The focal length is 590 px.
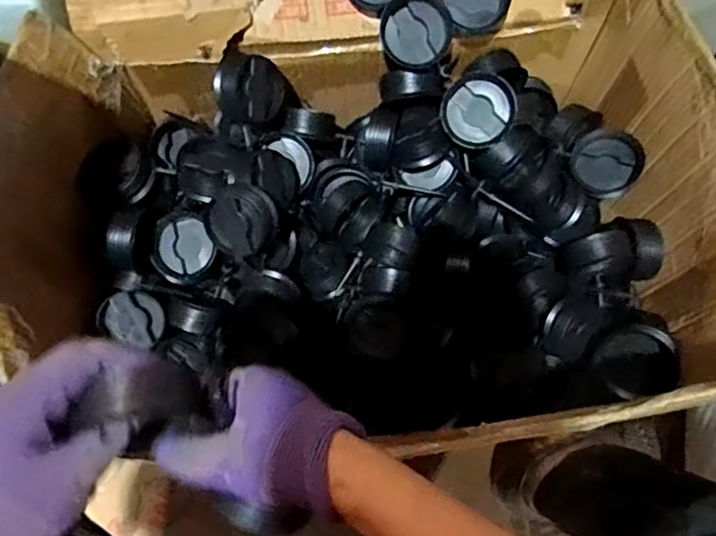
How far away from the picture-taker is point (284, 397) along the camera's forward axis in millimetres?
330

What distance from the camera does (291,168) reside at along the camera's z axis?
26.40 inches

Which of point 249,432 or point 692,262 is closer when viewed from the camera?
point 249,432

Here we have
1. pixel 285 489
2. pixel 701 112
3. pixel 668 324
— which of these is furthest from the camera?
pixel 668 324

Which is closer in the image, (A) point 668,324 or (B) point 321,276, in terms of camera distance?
(A) point 668,324

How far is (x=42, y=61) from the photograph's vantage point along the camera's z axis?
581 millimetres

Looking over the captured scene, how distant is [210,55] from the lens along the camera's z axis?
63.4 cm

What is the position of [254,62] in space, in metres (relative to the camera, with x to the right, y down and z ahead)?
(-0.109, -0.216, 0.617)

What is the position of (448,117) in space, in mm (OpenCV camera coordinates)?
(99, -164, 639)

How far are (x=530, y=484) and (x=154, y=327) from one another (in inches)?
18.28

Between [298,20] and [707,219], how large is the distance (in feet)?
1.48

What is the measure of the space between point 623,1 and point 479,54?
152 millimetres

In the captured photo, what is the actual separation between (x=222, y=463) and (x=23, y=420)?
0.329 feet

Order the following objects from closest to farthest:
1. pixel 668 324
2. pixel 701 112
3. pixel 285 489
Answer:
pixel 285 489 < pixel 701 112 < pixel 668 324

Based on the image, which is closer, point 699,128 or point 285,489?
point 285,489

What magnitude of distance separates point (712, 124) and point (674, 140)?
0.06 metres

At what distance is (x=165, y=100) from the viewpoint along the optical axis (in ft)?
2.39

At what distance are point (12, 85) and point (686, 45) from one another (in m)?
0.63

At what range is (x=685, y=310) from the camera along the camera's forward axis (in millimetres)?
578

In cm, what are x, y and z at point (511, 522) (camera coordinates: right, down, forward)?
(19.1, 31.6, 72.8)

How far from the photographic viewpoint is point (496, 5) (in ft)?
2.01

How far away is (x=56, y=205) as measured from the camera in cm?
62.0

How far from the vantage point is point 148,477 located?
754mm
